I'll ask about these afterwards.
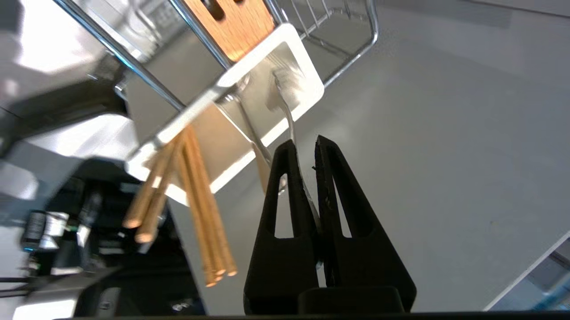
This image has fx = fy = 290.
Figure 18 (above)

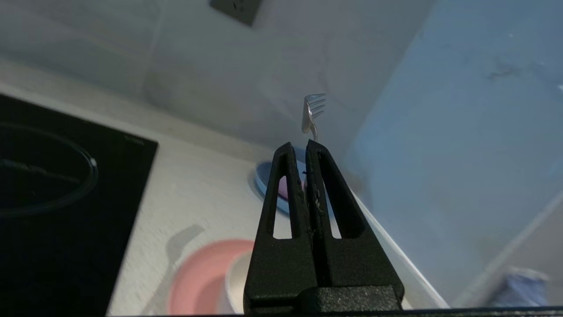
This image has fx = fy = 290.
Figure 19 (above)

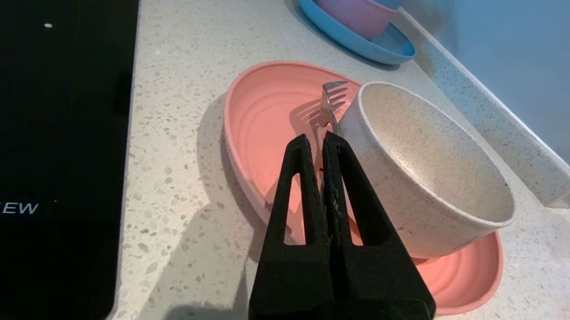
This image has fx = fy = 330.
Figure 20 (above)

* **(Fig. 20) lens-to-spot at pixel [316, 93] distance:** 26.6 centimetres
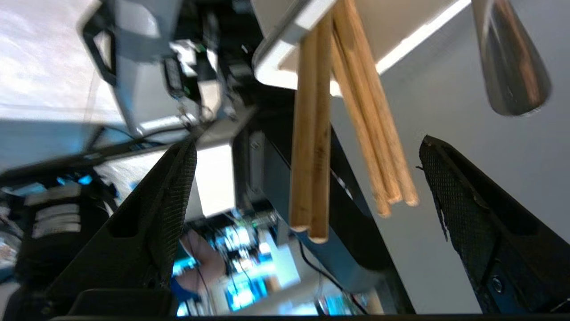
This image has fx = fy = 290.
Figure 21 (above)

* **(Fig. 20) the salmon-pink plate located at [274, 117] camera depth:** 22.5 centimetres
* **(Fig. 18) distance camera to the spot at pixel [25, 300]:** 32.1 centimetres
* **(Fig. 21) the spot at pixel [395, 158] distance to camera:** 15.5 centimetres
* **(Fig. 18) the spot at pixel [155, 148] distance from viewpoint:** 20.9 centimetres
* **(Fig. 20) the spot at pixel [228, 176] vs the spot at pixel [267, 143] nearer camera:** the spot at pixel [228, 176]
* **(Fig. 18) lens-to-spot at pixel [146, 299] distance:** 37.2 centimetres
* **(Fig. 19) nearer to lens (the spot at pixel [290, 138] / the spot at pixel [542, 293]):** the spot at pixel [542, 293]
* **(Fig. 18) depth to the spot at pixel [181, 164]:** 24.4 centimetres
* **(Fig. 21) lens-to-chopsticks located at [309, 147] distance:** 10.7 centimetres
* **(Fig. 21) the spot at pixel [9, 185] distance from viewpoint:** 31.3 centimetres
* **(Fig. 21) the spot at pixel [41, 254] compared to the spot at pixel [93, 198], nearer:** the spot at pixel [41, 254]
